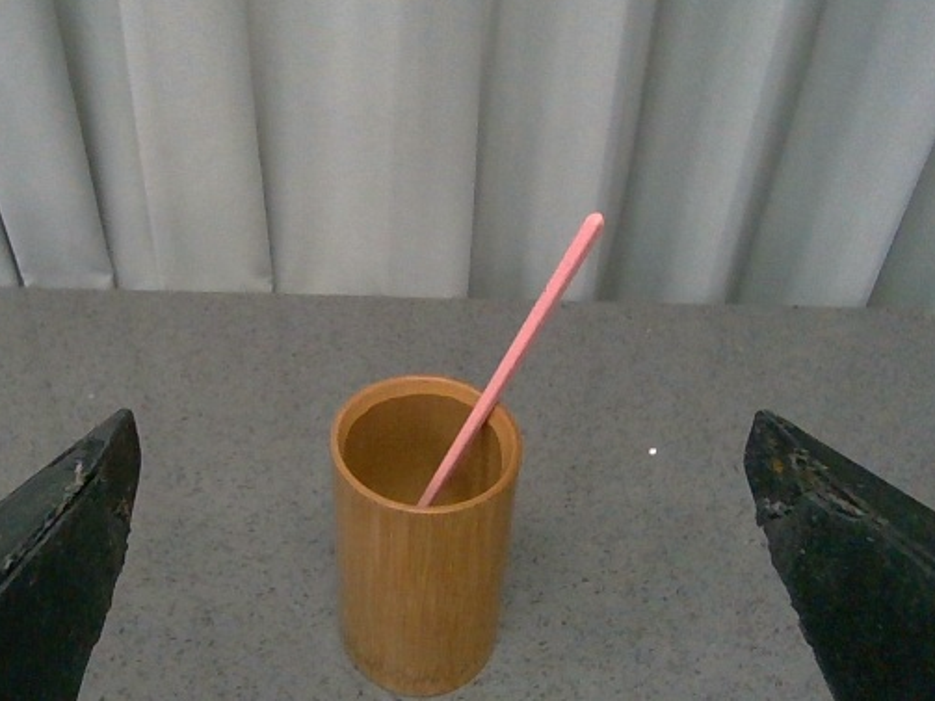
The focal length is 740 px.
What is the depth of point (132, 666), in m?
0.359
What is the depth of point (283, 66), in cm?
57.0
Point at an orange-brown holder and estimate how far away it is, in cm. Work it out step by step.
Position in the image: (426, 555)
Edge pixels: (337, 535), (508, 535)
Size in pixels = 508 - 337 = 171 px
True size: about 7.2 cm
Depth = focal length * true size / size in pixels = 740 * 7.2 / 171 = 31.2 cm
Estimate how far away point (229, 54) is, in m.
0.538
